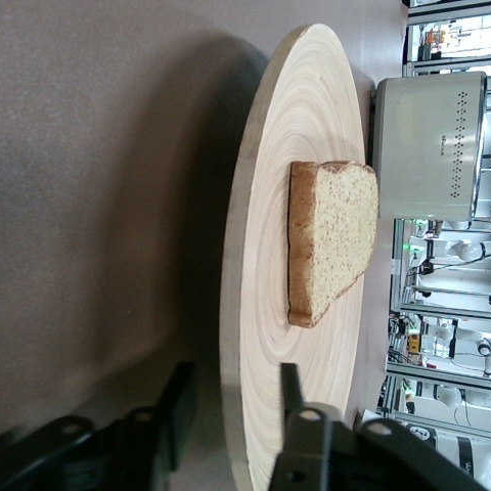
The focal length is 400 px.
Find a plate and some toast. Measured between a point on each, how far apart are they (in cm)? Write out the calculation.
Plate: pixel (259, 308), depth ≈ 22.6 cm
Toast: pixel (331, 240), depth ≈ 29.0 cm
Offset across the image ≈ 6.6 cm
Depth offset = 29.0 − 22.6 = 6.4 cm
Total distance = √(offset across the image² + depth offset²) = √(6.6² + 6.4²) = 9.2 cm
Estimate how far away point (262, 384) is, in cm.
22.7
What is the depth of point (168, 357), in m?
0.177
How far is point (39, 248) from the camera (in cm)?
11.4
